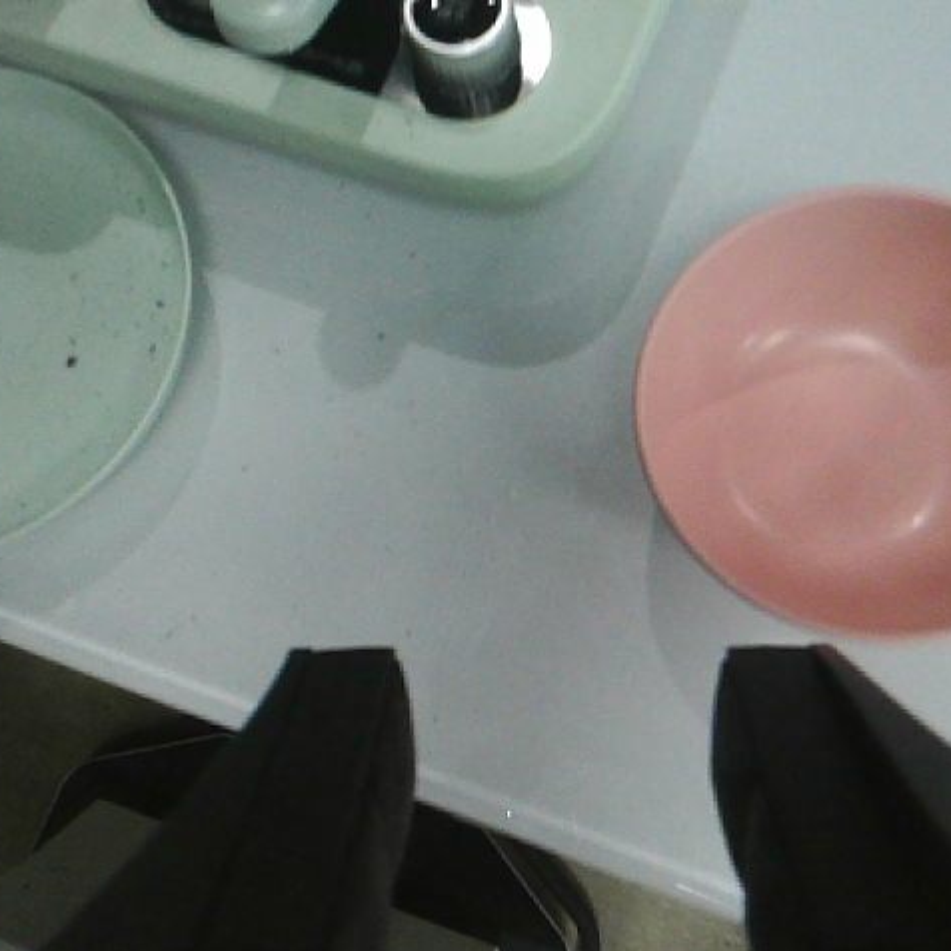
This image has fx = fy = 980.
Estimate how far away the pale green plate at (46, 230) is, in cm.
34.1
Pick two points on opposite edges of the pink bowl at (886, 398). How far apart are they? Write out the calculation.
True size: about 12.3 cm
Edges: (883, 190), (883, 632)
Apparent size = 632 - 190 = 442 px
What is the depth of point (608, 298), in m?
0.34
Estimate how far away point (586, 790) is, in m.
0.30
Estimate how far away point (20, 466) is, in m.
0.33
